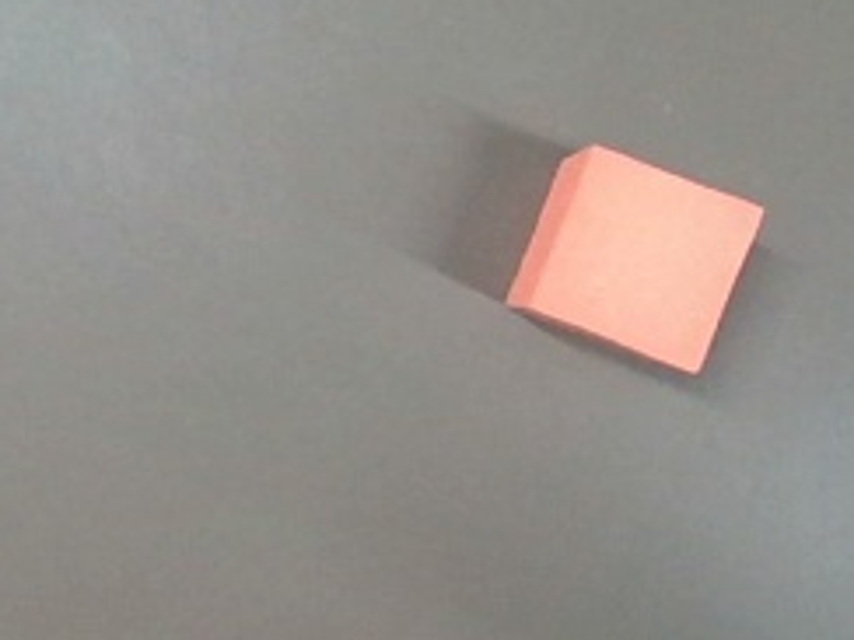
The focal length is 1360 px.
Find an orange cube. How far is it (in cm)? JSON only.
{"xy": [638, 253], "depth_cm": 45.3}
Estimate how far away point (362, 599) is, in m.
0.523
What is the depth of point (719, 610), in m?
0.522
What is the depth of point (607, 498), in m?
0.519
